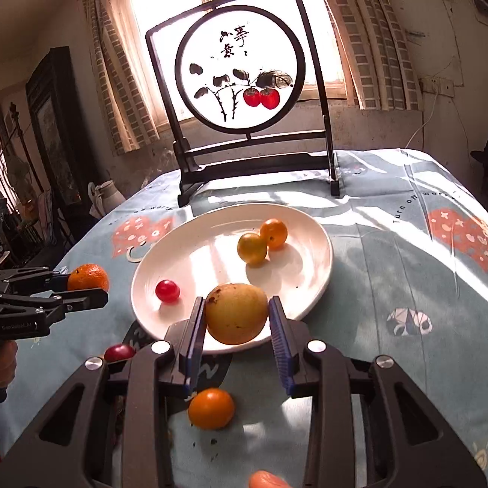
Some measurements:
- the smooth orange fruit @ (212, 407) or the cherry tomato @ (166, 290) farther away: cherry tomato
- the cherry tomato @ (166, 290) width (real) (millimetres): 30
